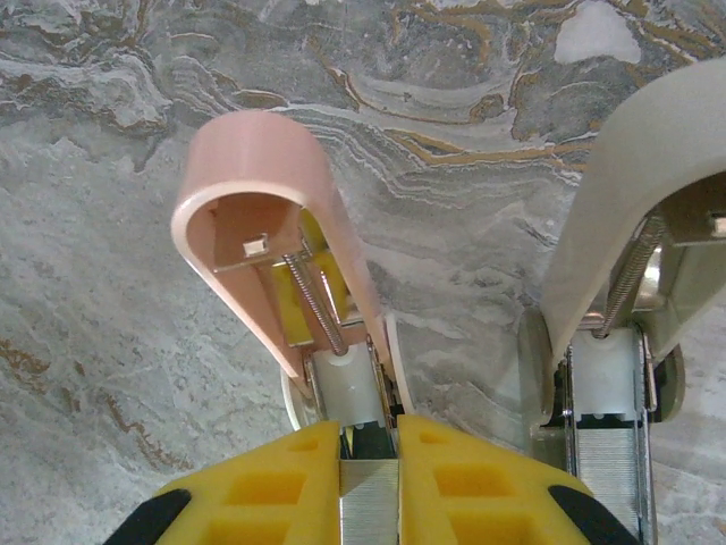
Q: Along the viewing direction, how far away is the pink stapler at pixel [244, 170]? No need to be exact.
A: 2 inches
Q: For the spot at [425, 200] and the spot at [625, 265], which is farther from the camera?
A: The spot at [425, 200]
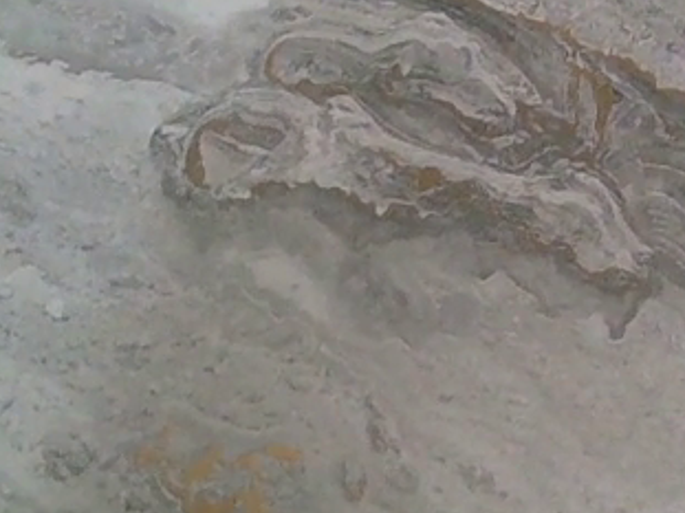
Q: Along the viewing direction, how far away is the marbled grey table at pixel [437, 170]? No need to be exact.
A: 7 inches
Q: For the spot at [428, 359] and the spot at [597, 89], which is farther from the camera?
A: The spot at [597, 89]
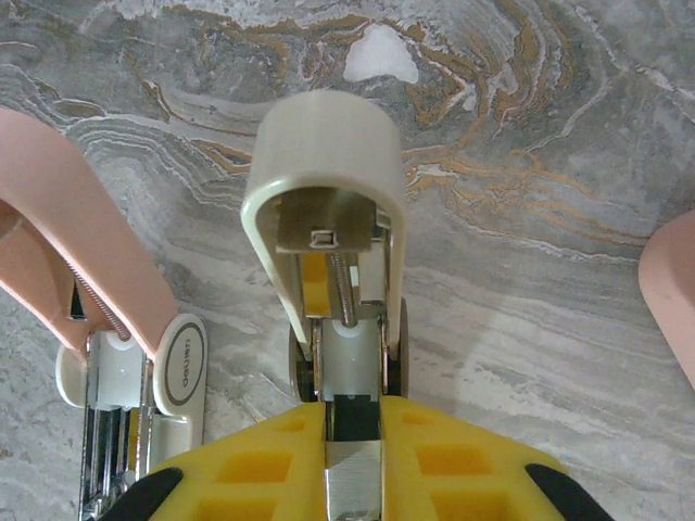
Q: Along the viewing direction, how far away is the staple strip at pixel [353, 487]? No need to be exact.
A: 4 inches
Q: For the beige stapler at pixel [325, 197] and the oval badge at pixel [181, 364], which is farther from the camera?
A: The oval badge
